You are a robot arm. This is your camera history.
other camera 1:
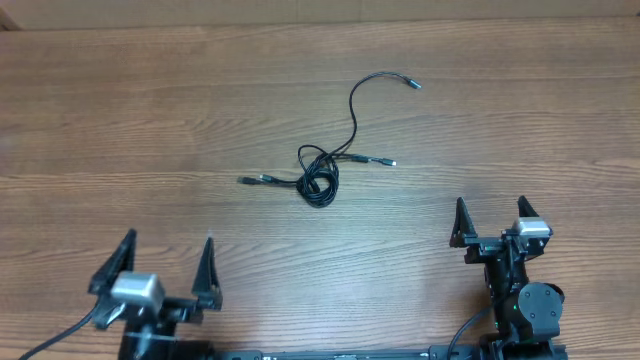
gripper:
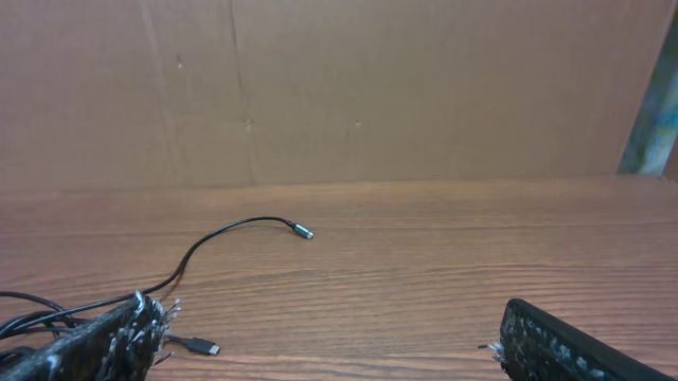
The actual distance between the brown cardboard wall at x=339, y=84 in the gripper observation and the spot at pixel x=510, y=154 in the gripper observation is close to 32.5 cm.
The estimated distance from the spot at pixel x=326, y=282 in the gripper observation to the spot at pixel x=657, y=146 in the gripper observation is 62.8 cm.
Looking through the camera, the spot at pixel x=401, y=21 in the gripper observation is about 52.2 cm away.
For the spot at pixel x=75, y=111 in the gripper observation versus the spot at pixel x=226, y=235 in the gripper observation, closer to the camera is the spot at pixel x=226, y=235 in the gripper observation.
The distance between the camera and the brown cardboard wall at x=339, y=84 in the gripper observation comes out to 56.4 cm.
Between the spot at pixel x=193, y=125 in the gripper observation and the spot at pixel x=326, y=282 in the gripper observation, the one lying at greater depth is the spot at pixel x=193, y=125 in the gripper observation.
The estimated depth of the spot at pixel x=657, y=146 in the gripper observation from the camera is 59.0 cm.
